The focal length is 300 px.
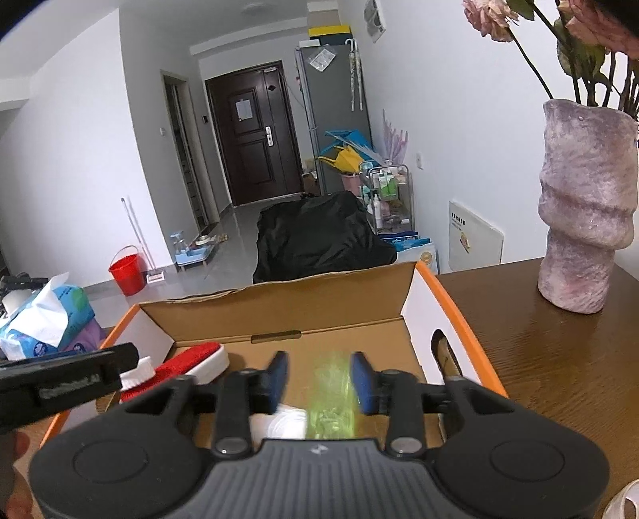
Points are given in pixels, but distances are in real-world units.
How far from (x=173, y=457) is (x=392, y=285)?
0.274 meters

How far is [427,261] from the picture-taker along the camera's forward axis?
1.444m

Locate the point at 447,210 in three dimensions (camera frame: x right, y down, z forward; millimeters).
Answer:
(582, -358, 1253)

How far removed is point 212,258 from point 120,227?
0.960 m

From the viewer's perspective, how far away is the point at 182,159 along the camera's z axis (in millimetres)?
2979

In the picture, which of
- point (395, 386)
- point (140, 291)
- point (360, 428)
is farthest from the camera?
point (140, 291)

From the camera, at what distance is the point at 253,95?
3575mm

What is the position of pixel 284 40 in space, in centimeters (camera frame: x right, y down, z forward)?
(-52.2, -353.7, 311.4)

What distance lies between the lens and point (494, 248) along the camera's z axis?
889mm

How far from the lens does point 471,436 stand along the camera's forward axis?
0.055m

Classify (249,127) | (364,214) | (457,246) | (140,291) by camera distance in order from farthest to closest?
1. (249,127)
2. (140,291)
3. (364,214)
4. (457,246)

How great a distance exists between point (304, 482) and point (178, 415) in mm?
39

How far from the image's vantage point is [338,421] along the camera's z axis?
22.1cm

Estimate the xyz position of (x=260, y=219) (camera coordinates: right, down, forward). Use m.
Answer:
(-0.269, -0.301, 1.272)

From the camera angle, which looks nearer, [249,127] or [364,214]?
[364,214]

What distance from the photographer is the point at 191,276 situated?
7.833 feet

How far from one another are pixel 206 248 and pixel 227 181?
2.054 m

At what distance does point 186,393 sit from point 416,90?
160.9 cm

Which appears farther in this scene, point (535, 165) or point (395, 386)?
point (535, 165)

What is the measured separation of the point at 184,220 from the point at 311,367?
9.849ft

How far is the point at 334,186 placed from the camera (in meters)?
2.657

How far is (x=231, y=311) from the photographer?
0.313 m

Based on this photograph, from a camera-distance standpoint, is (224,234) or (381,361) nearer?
(381,361)
